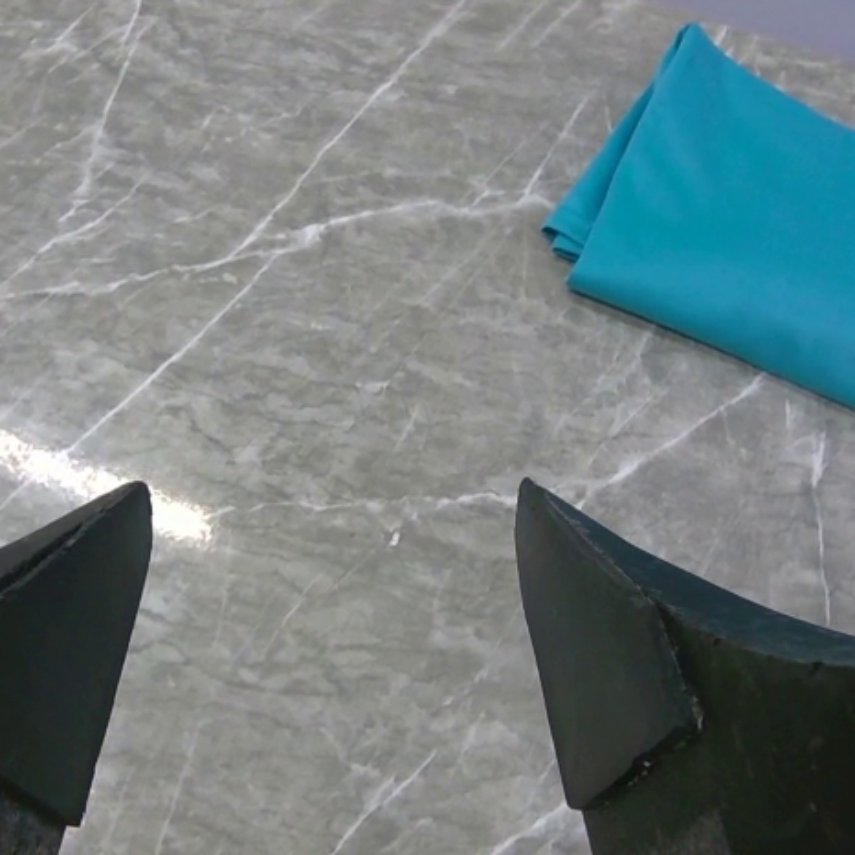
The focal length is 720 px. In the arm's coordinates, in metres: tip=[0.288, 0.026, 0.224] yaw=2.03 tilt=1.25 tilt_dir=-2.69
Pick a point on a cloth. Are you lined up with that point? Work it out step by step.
Cloth: at (734, 217)
Where the gripper would land, going straight down: (336, 613)
Gap right in the picture ≈ 0.223 m
Gap up in the picture ≈ 0.217 m
Picture right, in the arm's axes = (cos(yaw), sin(yaw)) = (cos(2.03), sin(2.03)) = (-0.443, 0.896)
Picture up, in the arm's axes = (-sin(yaw), cos(yaw)) = (-0.896, -0.443)
Move = gap right × picture right + gap up × picture up = 0.223 × (-0.443, 0.896) + 0.217 × (-0.896, -0.443) = (-0.293, 0.104) m
New position = tip + move = (0.288, 0.026) + (-0.293, 0.104) = (-0.005, 0.130) m
Distance to move = √((-0.293)² + 0.104²) = 0.311 m
Lined up (within 0.02 m)? 0.311 ≥ 0.02, so no
